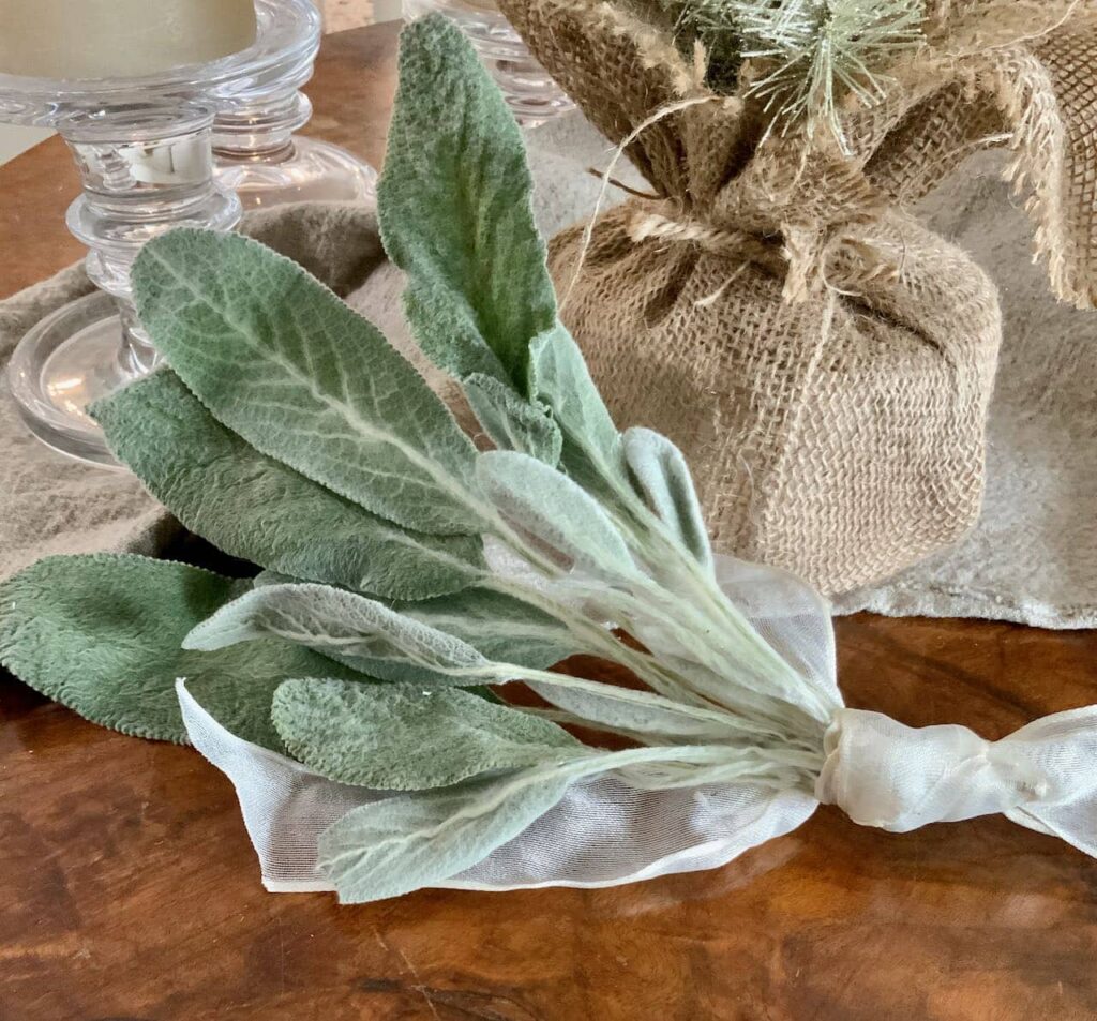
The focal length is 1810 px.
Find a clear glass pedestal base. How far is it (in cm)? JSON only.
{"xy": [298, 176], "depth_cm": 69.0}
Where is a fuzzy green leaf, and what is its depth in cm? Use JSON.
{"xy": [466, 822], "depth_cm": 35.5}
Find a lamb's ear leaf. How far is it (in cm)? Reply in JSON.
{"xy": [270, 501], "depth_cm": 38.8}
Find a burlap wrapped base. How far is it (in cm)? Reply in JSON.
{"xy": [800, 391], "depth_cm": 41.7}
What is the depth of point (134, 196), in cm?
48.1
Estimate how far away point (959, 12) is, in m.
0.395
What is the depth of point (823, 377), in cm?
41.8
